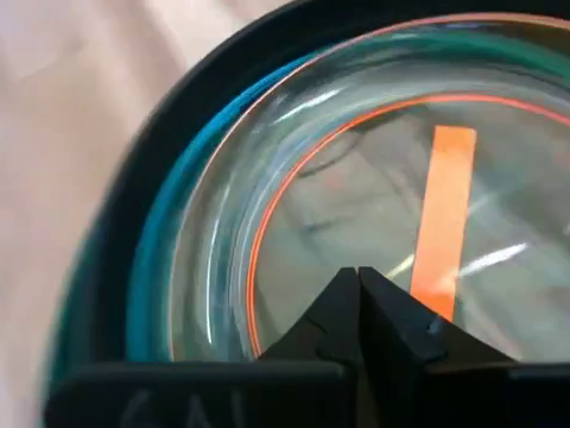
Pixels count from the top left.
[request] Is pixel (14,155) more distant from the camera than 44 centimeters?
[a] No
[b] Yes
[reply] [a] No
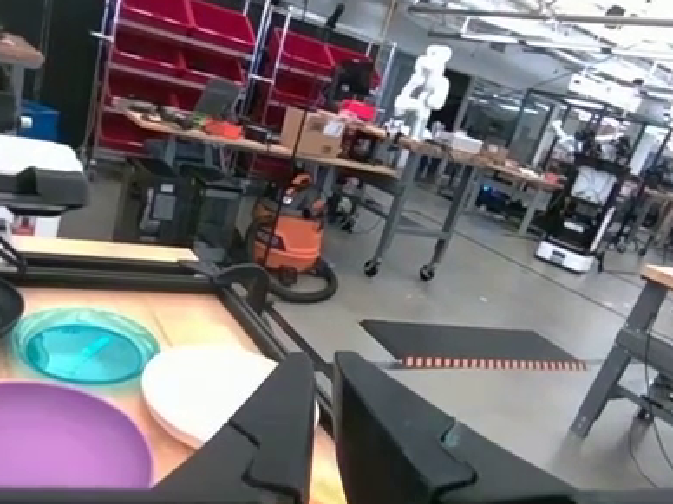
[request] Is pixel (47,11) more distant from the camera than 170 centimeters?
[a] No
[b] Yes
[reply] [b] Yes
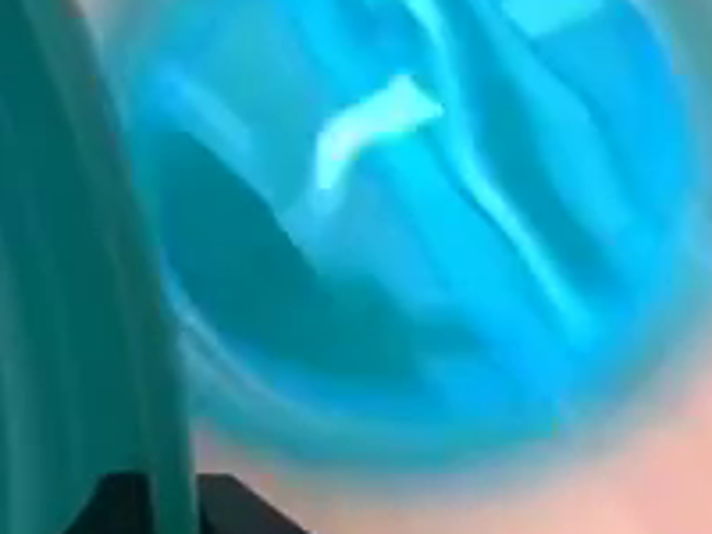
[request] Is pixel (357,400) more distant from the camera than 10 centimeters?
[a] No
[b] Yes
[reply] [b] Yes
